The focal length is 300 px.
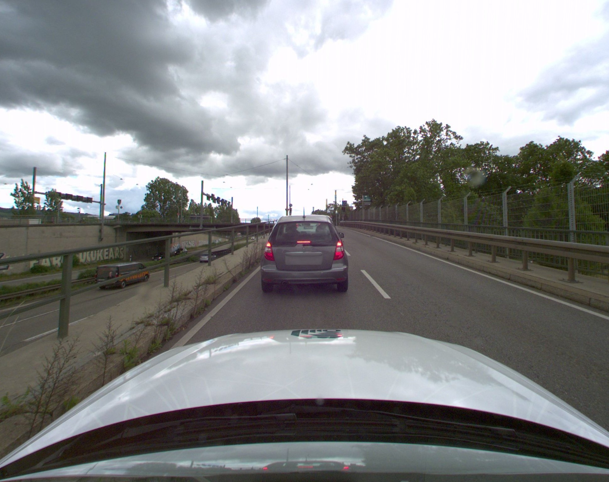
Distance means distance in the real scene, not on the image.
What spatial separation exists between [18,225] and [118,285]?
891 inches

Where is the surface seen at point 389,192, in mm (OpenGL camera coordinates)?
(9347, 5244, -32609)

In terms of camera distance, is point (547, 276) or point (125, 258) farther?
point (125, 258)

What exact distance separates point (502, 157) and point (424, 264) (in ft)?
175

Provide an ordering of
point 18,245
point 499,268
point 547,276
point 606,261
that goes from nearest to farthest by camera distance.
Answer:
1. point 606,261
2. point 547,276
3. point 499,268
4. point 18,245

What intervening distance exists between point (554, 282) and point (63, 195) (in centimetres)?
8269

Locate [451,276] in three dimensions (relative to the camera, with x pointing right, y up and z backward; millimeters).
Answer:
(3682, -853, -7566)

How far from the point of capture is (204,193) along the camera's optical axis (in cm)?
5663

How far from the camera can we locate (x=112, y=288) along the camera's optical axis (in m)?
24.5

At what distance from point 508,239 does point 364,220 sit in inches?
999

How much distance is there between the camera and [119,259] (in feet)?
182

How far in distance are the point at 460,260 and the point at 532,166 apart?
60446 mm

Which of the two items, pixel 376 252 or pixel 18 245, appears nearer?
pixel 376 252

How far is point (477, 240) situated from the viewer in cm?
956

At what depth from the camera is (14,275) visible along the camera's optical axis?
36.3 meters

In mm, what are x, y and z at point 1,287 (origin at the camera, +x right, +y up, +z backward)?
(-27808, -4070, -29209)

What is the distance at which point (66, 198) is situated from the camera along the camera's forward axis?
6555cm

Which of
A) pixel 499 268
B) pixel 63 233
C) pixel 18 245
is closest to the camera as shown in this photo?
pixel 499 268

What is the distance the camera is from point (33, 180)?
57.7m

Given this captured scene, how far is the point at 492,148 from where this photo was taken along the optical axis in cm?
5432

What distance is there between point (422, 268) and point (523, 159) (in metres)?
68.6

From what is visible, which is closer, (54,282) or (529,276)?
(529,276)

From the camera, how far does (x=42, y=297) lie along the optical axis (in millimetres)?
22227
